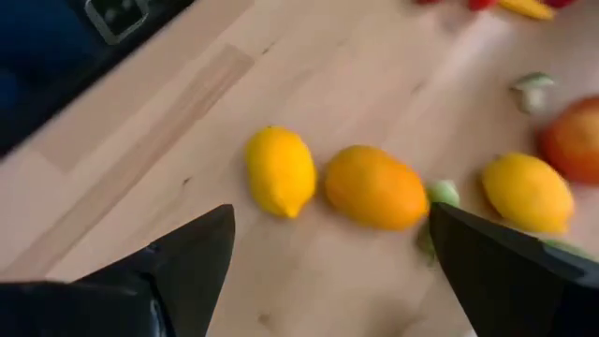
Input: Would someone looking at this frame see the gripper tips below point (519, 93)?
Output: Yes
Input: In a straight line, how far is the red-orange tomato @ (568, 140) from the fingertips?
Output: About 26.0 cm
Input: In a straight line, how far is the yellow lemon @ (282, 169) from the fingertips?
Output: About 10.8 cm
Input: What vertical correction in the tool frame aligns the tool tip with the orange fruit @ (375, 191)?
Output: Down: 3.2 cm
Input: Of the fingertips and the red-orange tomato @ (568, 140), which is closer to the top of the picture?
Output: The red-orange tomato @ (568, 140)
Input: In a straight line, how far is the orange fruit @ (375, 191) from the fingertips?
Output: About 10.8 cm
